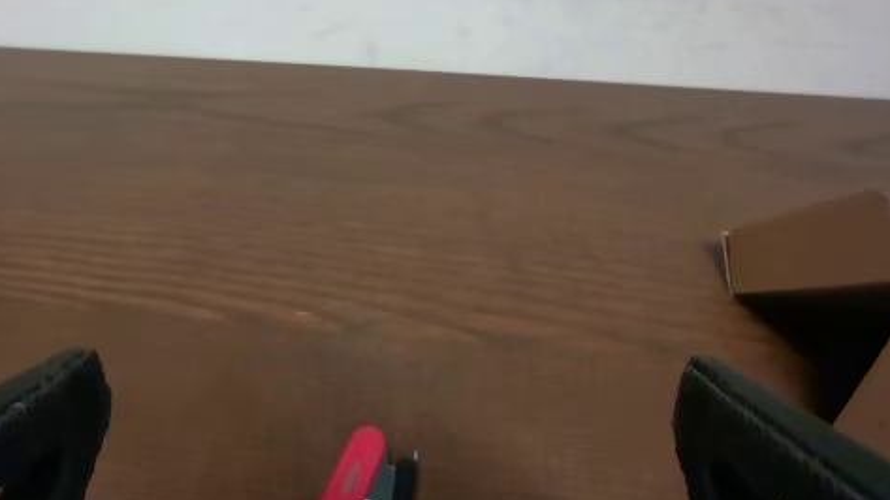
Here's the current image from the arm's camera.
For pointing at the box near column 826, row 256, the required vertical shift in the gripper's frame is down.
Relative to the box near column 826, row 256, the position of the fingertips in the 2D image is lower.
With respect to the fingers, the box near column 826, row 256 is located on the right.
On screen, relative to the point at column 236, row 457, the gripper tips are higher.
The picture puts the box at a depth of 28.1 centimetres.
